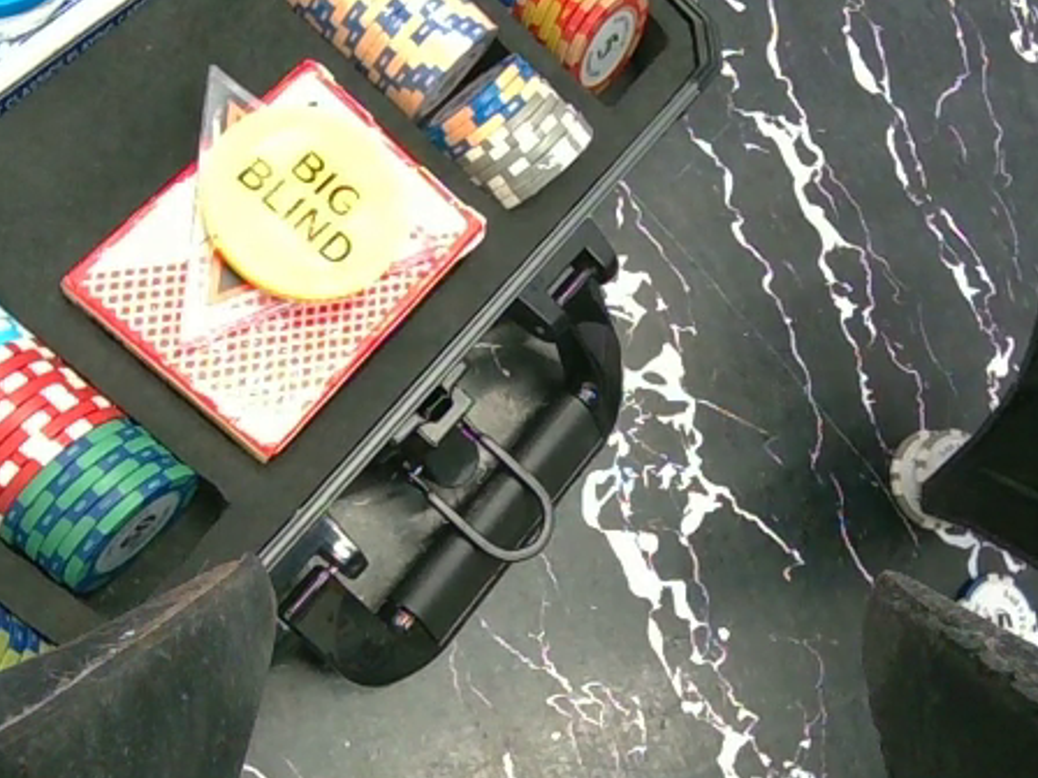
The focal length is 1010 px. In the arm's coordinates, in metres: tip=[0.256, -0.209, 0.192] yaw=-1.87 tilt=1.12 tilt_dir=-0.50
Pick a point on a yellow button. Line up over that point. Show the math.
Yellow button: pixel (295, 181)
Going straight down, the gripper lands at: (367, 628)
Offset right in the picture ≈ -0.032 m
Offset up in the picture ≈ 0.106 m
Picture right, in the arm's axes = (cos(yaw), sin(yaw)) = (cos(-1.87), sin(-1.87)) = (-0.295, -0.956)
Picture up, in the arm's axes = (-sin(yaw), cos(yaw)) = (0.956, -0.295)
Move = offset right × picture right + offset up × picture up = -0.032 × (-0.295, -0.956) + 0.106 × (0.956, -0.295) = (0.111, -0.001) m
Goal = tip + move = (0.256, -0.209) + (0.111, -0.001) = (0.367, -0.210) m
Length of the move = √(0.111² + (-0.001)²) = 0.111 m
Lined up already (within 0.02 m)? 0.111 ≥ 0.02, so no
